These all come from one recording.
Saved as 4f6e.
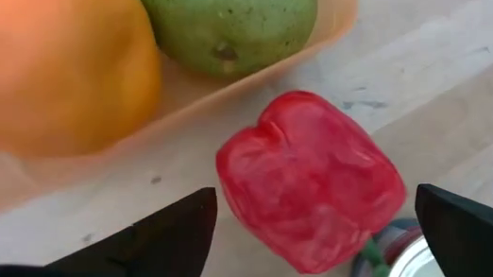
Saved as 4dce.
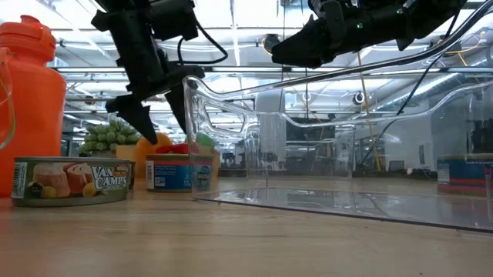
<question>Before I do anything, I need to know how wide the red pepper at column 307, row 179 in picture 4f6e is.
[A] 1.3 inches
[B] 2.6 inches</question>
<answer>B</answer>
